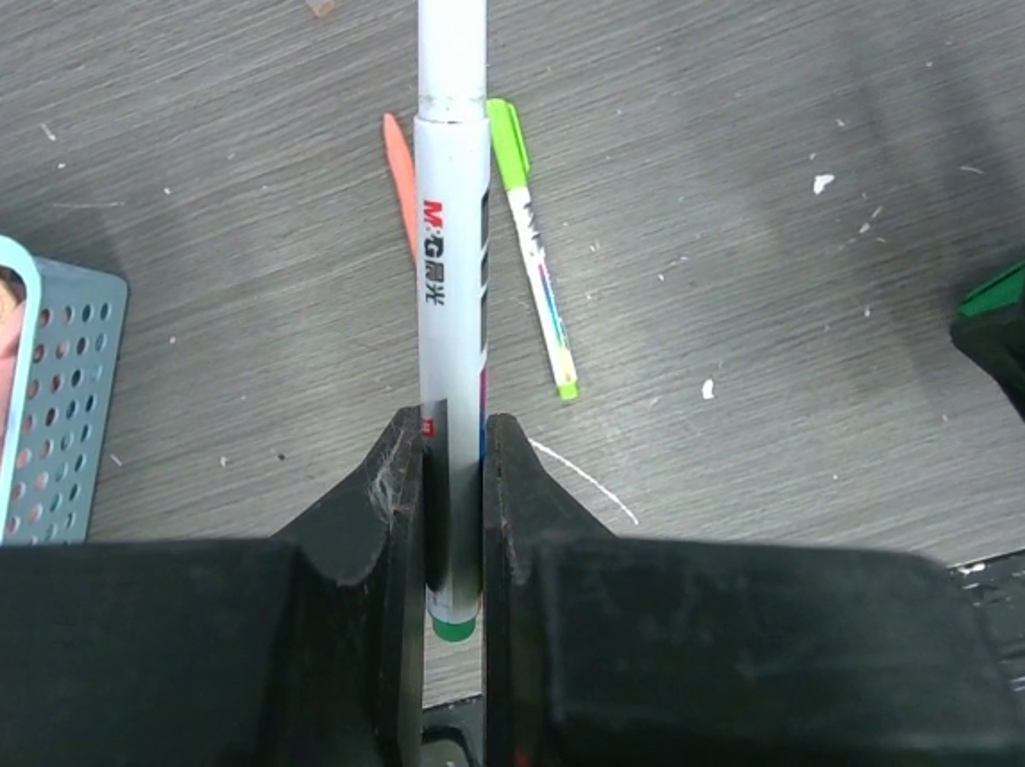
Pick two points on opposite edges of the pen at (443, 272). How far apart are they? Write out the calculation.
Real size ≈ 1.0 cm
Endpoints: (417, 272), (487, 272)
Apparent size = 487 - 417 = 70 px
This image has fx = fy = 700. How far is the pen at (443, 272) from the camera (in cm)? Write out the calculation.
Distance from the camera = focal length * real size / apparent size = 700 * 1.0 / 70 = 10.0 cm
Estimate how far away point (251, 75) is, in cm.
33.2
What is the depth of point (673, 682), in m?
0.031
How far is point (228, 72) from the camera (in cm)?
33.3
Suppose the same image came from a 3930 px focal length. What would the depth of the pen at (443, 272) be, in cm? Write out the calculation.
Distance from the camera = focal length * real size / apparent size = 3930 * 1.0 / 70 = 56.1 cm
